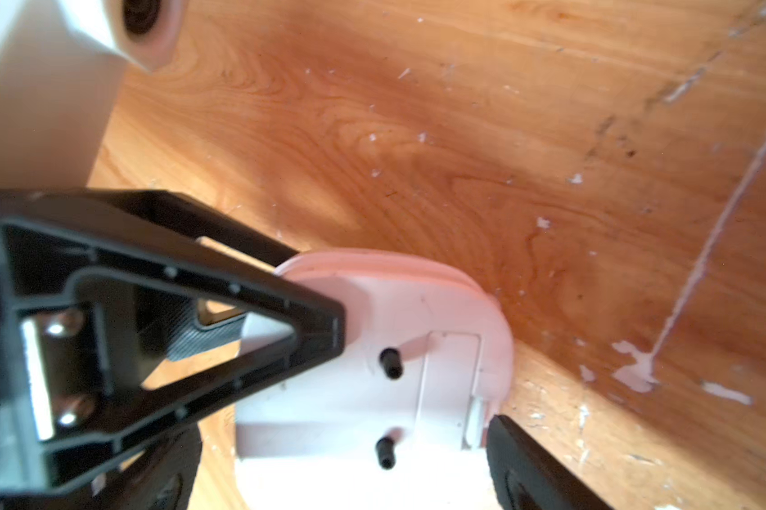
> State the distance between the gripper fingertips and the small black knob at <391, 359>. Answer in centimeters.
~2.6 cm.
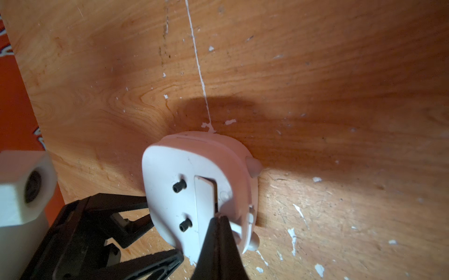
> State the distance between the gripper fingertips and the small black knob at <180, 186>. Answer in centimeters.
~3.4 cm.
